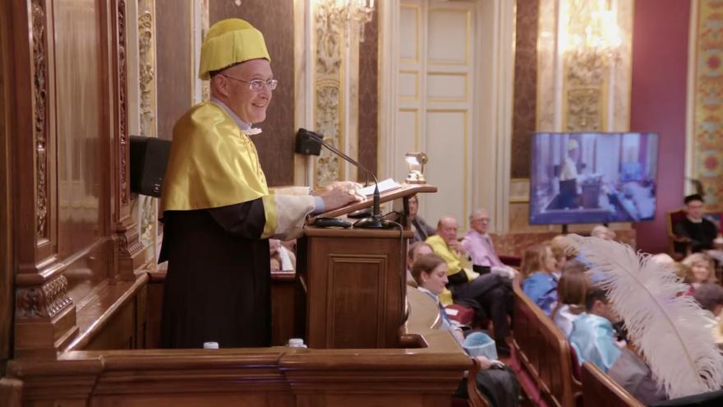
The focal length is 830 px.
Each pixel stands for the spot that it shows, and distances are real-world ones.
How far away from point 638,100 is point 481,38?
7.58 feet

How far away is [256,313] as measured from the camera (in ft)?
8.90

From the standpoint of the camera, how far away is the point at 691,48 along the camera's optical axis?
35.4 feet

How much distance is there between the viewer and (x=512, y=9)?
9.77m

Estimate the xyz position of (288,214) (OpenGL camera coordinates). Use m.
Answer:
(-0.22, -0.03, -2.50)

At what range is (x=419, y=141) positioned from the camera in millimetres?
9922

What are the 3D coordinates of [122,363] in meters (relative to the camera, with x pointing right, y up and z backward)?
(-0.59, -0.39, -2.03)

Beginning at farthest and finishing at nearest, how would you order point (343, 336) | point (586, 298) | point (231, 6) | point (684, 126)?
point (684, 126) > point (231, 6) > point (586, 298) > point (343, 336)

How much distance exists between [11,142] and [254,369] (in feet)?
2.63

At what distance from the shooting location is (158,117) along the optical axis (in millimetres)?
4102

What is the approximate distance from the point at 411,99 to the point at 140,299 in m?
7.13

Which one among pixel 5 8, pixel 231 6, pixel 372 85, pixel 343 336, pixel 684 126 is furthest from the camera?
pixel 684 126

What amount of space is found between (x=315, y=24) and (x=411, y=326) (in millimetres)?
6316

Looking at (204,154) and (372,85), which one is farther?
(372,85)

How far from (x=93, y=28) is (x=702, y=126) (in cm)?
983

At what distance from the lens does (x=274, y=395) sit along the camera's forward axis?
2.12m

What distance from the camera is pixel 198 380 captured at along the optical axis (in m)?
2.08

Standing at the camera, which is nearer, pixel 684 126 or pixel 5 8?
pixel 5 8

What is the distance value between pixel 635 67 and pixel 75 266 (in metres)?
9.47

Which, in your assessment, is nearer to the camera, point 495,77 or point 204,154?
point 204,154

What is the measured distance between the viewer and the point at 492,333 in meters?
7.12

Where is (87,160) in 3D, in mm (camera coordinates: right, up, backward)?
(-862, 134, -2600)

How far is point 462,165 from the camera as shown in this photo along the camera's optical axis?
10.2 metres
